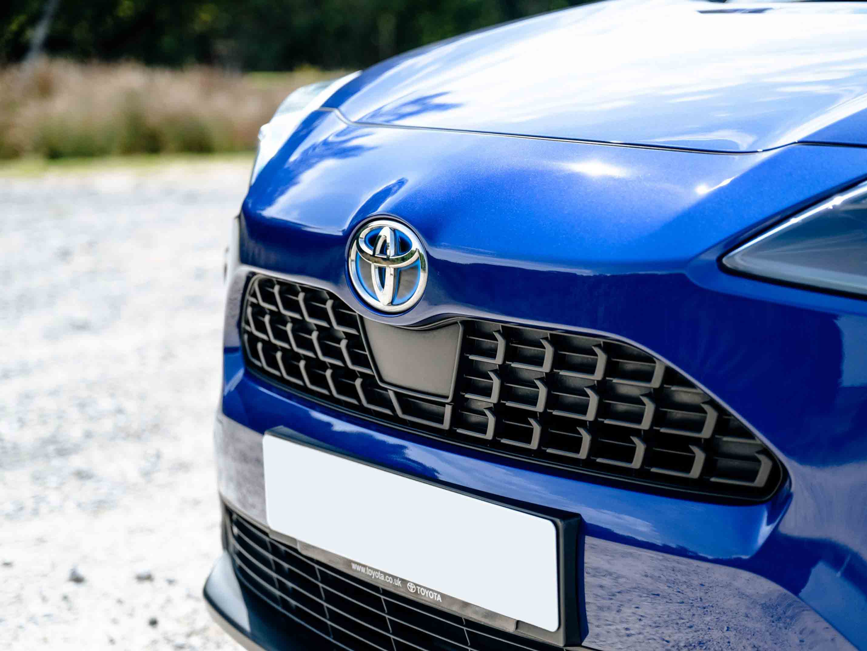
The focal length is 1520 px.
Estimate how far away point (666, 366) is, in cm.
146.9
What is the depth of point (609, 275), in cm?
147.6
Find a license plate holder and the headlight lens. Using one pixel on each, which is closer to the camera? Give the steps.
License plate holder: pixel (428, 536), depth ≈ 164.2 cm
Headlight lens: pixel (292, 118), depth ≈ 201.0 cm
Comparison: 164.2 < 201.0
Answer: license plate holder
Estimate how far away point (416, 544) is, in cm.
165.5
